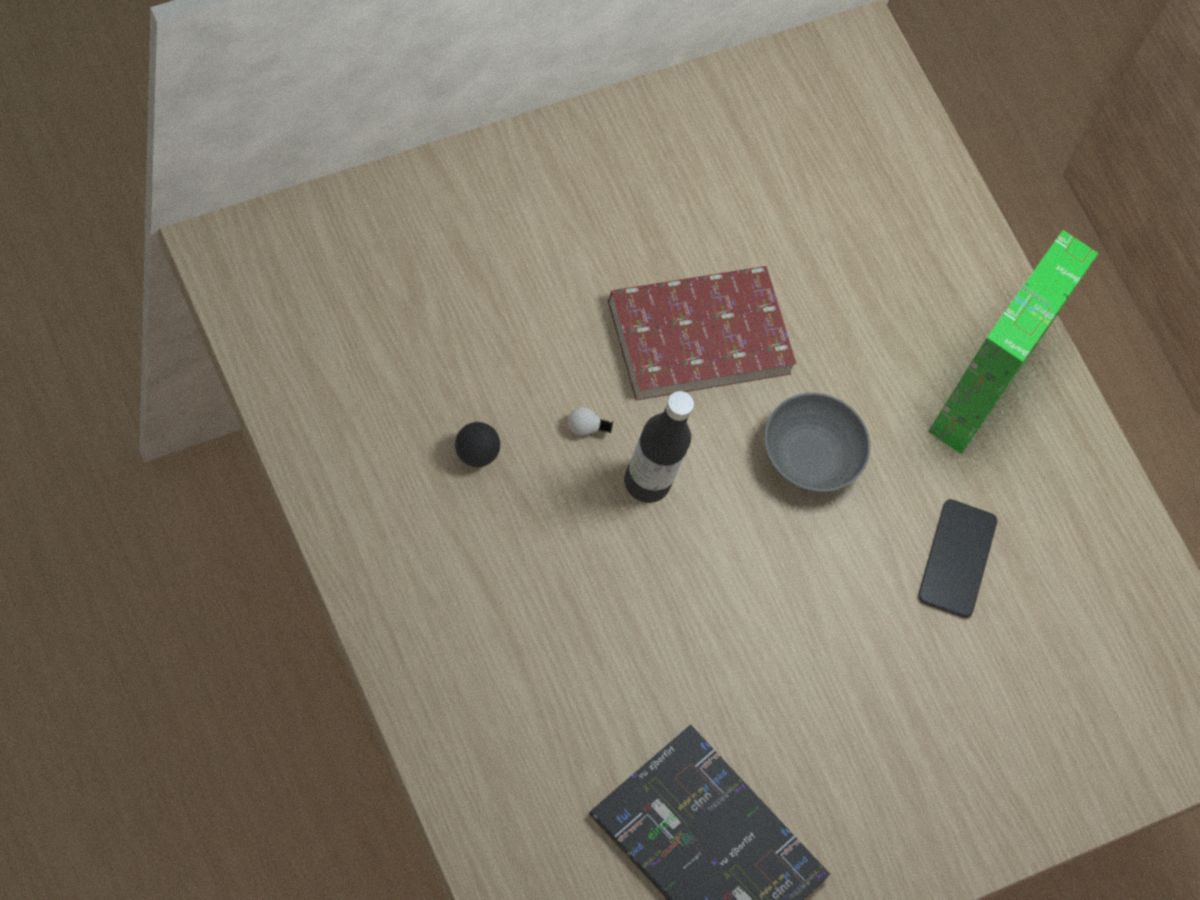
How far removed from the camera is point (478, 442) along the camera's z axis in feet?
11.454

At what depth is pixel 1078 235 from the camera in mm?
4674

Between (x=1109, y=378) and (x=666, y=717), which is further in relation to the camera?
(x=1109, y=378)

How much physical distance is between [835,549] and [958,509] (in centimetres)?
17.1

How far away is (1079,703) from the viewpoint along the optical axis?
353.4cm

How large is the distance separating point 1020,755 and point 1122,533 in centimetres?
34.2

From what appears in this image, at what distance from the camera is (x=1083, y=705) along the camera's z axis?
11.595ft

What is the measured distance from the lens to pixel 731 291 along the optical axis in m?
3.660

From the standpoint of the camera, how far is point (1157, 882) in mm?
4231

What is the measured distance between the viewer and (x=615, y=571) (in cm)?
350.9

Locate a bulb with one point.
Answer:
[587, 422]

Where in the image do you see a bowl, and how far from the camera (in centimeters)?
[817,442], 362.2 centimeters

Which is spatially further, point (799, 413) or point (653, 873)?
point (799, 413)

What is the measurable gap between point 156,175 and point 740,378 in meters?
0.776

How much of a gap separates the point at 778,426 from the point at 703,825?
53.6cm

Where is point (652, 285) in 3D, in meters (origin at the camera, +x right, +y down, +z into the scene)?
(0.067, -0.210, 3.646)

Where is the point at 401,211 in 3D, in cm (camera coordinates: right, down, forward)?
(-25.6, -30.7, 366.9)

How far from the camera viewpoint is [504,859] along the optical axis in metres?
3.337

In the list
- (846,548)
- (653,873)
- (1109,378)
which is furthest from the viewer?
(1109,378)
